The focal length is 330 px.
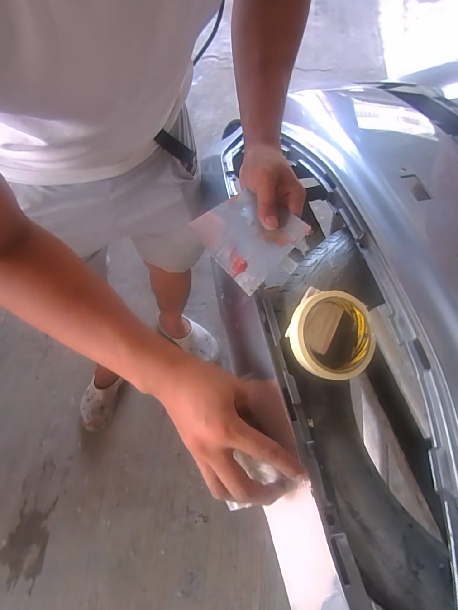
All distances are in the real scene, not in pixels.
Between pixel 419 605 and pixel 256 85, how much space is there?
1.810 ft

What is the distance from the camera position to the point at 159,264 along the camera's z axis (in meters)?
0.769

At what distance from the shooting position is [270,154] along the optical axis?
37.7cm

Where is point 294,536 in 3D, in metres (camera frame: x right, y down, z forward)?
(0.061, 0.215, 0.306)

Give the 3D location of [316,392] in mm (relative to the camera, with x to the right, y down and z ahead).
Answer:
(95, 96, 358)

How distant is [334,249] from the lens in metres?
0.435

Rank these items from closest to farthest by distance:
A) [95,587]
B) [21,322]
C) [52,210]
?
[52,210] → [95,587] → [21,322]

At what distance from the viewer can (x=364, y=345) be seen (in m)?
0.370

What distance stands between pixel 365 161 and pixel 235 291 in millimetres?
264

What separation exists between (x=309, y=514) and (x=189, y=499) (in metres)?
0.933

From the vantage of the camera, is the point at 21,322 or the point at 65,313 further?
the point at 21,322

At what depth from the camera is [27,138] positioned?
13.43 inches

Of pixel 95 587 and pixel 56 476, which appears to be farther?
pixel 56 476

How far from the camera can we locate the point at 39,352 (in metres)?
1.254

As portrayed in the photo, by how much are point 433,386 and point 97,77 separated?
39.5 centimetres

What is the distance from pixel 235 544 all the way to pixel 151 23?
49.26 inches

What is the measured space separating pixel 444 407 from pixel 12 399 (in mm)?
1357

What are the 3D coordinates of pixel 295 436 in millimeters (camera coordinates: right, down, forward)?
(65, 129, 324)

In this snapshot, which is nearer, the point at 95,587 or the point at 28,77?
the point at 28,77

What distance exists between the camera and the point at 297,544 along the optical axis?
303mm

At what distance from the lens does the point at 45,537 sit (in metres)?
1.036

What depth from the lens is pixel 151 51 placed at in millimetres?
269

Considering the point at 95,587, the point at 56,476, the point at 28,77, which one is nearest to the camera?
the point at 28,77
